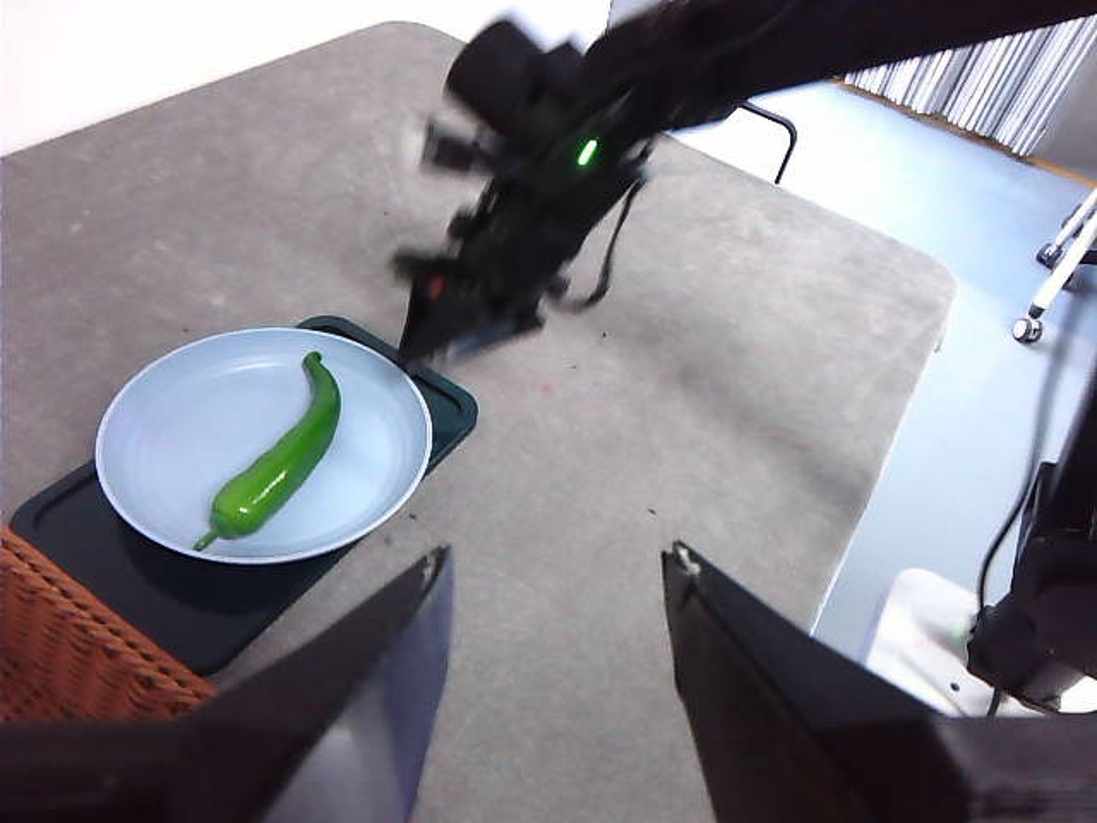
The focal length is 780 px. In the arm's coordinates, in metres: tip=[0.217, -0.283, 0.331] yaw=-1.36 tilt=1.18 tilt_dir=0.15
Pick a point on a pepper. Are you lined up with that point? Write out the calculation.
Pepper: at (261, 489)
Spot straight below the gripper: below the image
Error right in the image ~ -0.146 m
Error up in the image ~ 0.237 m
Image right, in the arm's axes = (cos(yaw), sin(yaw)) = (cos(-1.36), sin(-1.36)) = (0.209, -0.978)
Image up, in the arm's axes = (-sin(yaw), cos(yaw)) = (0.978, 0.209)
Move = error right * image right + error up * image up = -0.146 * (0.209, -0.978) + 0.237 * (0.978, 0.209) = (0.201, 0.192) m
Target = tip + move = (0.217, -0.283) + (0.201, 0.192) = (0.418, -0.091) m
Distance to move = sqrt(0.201**2 + 0.192**2) = 0.278 m
Lined up (within 0.02 m)? 0.278 >= 0.02, so no
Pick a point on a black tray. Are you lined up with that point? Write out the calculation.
Black tray: at (203, 609)
Spot straight below the gripper: below the image
Error right in the image ~ -0.160 m
Error up in the image ~ 0.165 m
Image right, in the arm's axes = (cos(yaw), sin(yaw)) = (cos(-1.36), sin(-1.36)) = (0.209, -0.978)
Image up, in the arm's axes = (-sin(yaw), cos(yaw)) = (0.978, 0.209)
Move = error right * image right + error up * image up = -0.160 * (0.209, -0.978) + 0.165 * (0.978, 0.209) = (0.128, 0.191) m
Target = tip + move = (0.217, -0.283) + (0.128, 0.191) = (0.345, -0.092) m
Distance to move = sqrt(0.128**2 + 0.191**2) = 0.230 m
Lined up (within 0.02 m)? 0.230 >= 0.02, so no
